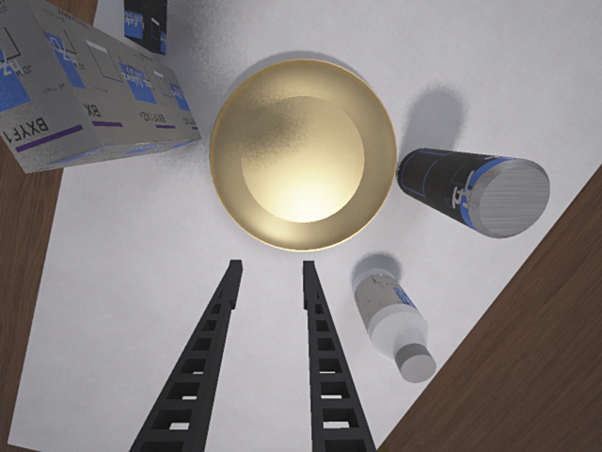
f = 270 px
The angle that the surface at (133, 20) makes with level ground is 0 deg.
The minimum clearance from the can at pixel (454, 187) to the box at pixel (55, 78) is 8 inches.
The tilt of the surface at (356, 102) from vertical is 60 deg.
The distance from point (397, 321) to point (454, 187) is 5 inches.
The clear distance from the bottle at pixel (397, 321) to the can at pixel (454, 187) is 4 inches.
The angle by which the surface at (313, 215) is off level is 0 deg.
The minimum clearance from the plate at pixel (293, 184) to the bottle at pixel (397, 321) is 2 inches.
